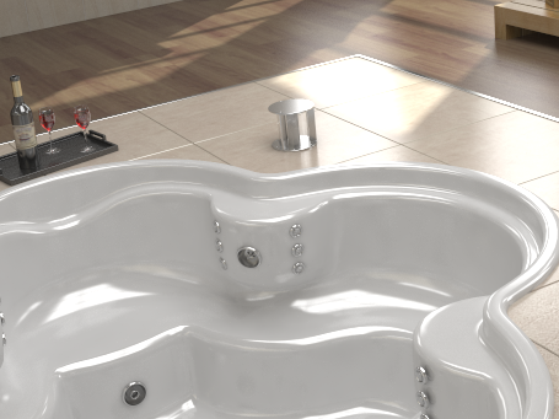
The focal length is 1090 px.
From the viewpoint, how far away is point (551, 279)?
101 inches

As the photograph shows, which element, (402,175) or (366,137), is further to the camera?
(366,137)

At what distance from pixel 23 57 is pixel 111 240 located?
1.83 meters

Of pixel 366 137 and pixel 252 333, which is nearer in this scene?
pixel 252 333

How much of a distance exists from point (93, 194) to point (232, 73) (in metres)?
1.14

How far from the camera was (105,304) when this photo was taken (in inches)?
138

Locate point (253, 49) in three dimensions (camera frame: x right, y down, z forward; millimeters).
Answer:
(-114, -703, 4759)

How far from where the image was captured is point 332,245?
10.8 ft

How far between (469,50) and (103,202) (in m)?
1.74

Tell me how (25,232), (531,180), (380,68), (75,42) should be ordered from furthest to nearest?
(75,42)
(380,68)
(25,232)
(531,180)

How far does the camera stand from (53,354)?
3251mm

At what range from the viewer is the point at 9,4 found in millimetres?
5425

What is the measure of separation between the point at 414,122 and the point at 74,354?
1349 mm

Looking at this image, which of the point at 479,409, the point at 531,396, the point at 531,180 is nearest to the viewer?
the point at 531,396

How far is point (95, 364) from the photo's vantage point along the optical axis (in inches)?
126

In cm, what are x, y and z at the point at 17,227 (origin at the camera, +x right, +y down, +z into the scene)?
(-80, 6, 335)

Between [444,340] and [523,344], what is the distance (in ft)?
0.73

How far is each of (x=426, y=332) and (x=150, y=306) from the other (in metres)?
1.24

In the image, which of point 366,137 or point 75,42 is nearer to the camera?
point 366,137

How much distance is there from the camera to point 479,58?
430 centimetres

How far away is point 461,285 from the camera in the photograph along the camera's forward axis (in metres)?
3.23

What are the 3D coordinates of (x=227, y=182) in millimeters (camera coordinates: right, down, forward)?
(-159, -84, 3366)

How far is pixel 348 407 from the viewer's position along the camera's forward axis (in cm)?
327
